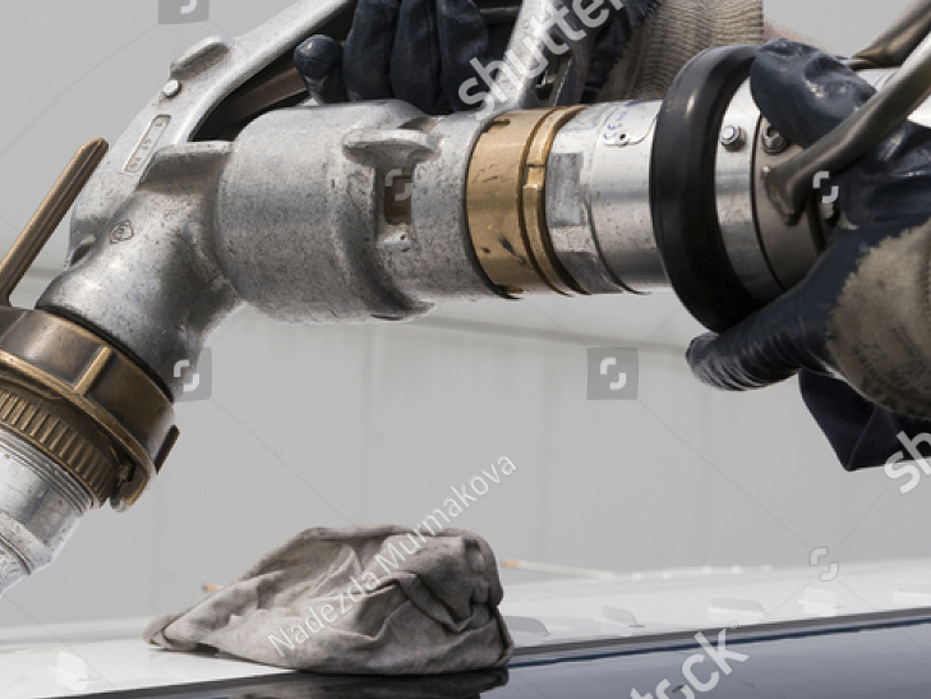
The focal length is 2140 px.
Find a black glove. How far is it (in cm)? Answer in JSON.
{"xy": [862, 225], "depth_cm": 75.7}
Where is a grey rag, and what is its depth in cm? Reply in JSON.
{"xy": [354, 606], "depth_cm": 99.4}
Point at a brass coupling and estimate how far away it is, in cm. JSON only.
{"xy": [58, 368], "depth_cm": 92.9}
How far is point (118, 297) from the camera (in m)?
0.944
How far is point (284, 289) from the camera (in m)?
0.939
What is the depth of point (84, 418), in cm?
93.4
